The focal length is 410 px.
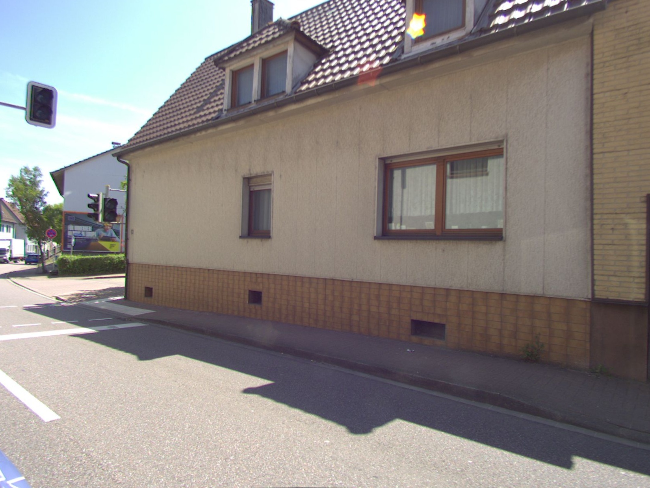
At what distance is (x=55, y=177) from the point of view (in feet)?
93.3

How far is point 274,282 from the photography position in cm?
870

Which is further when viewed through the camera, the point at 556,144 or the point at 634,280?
the point at 556,144

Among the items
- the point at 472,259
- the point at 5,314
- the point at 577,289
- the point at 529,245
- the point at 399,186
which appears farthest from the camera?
the point at 5,314

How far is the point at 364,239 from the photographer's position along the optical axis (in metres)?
7.31

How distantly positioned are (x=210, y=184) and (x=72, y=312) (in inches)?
184

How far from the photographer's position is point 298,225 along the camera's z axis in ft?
27.1

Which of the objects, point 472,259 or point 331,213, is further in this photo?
point 331,213

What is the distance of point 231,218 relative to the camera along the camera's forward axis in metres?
9.60

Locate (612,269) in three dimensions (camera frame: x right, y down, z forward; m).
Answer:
(3.44, 0.29, 5.05)

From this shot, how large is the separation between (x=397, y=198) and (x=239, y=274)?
410 cm

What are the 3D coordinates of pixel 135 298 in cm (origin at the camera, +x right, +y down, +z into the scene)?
(-594, 165, 1243)

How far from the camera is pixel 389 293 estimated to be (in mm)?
6991

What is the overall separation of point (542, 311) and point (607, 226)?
1292 mm

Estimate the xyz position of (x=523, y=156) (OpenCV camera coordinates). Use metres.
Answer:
(2.73, -1.18, 5.75)

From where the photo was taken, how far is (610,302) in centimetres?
511

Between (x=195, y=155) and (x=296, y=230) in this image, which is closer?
(x=296, y=230)

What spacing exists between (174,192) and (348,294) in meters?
6.35

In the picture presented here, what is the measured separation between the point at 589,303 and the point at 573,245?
0.72 m

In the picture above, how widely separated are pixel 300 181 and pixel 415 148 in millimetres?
2517

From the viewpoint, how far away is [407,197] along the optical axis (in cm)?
746

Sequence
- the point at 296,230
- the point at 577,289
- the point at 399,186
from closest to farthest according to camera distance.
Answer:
the point at 577,289 < the point at 399,186 < the point at 296,230

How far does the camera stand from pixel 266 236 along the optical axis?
29.0 feet
